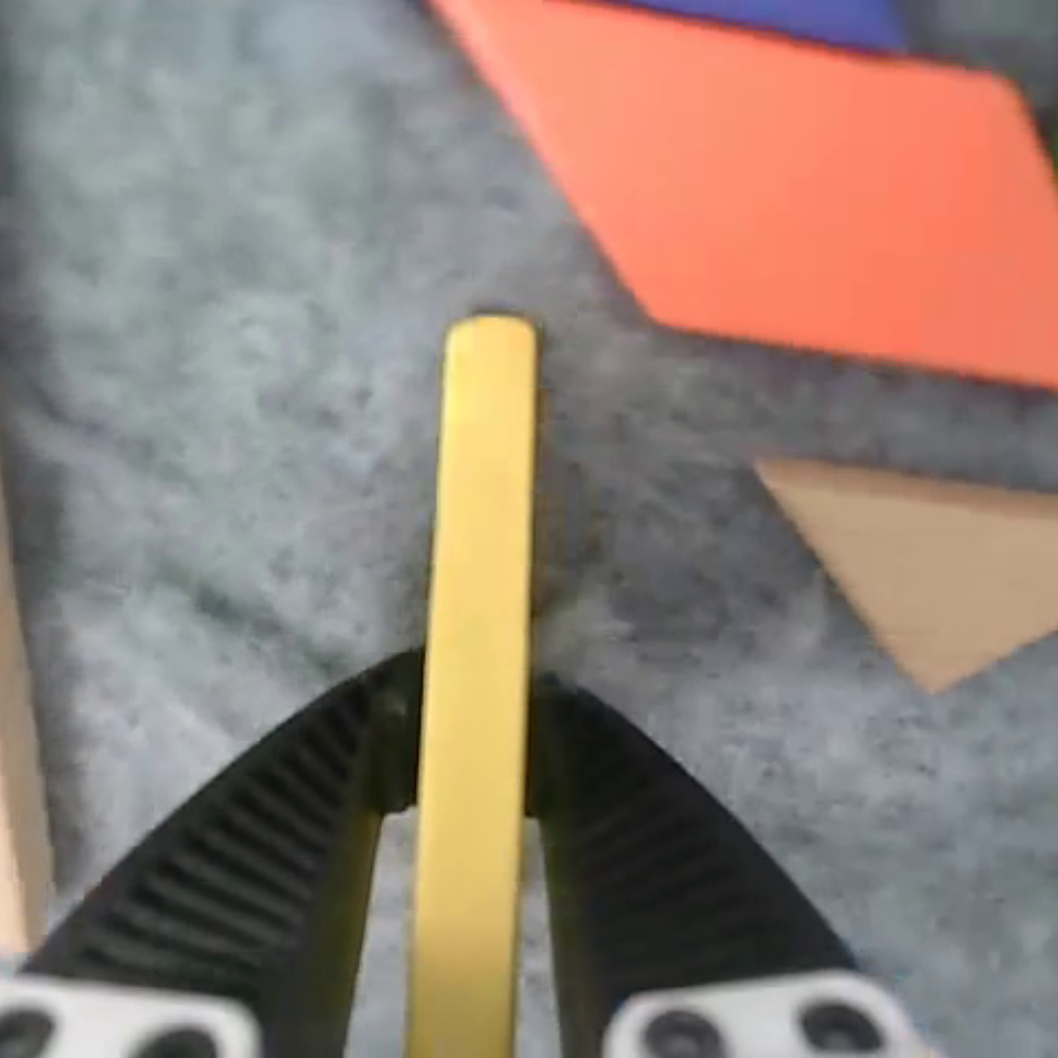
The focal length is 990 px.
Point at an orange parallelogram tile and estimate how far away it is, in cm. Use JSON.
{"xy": [794, 186], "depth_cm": 8.6}
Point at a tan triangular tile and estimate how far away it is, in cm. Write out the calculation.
Position in the image: (981, 563)
Edge pixels: (960, 679), (986, 486)
Apparent size = √((986 - 960)² + (679 - 486)²) = 195 px
Physical size ≈ 2.1 cm
Depth = focal length · physical size / apparent size = 990 · 2.1 / 195 = 10.7 cm
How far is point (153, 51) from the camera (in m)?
0.089
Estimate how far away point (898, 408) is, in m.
0.103
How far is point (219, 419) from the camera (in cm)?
10.6
